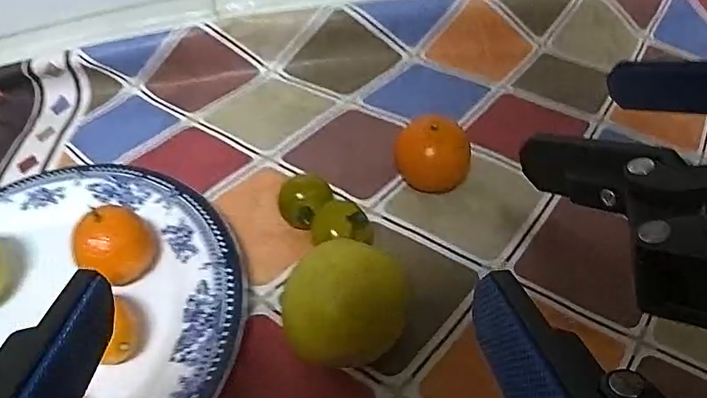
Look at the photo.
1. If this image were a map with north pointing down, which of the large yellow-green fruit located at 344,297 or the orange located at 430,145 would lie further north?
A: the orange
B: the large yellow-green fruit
B
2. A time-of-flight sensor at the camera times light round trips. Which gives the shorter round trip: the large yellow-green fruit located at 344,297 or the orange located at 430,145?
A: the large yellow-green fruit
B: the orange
A
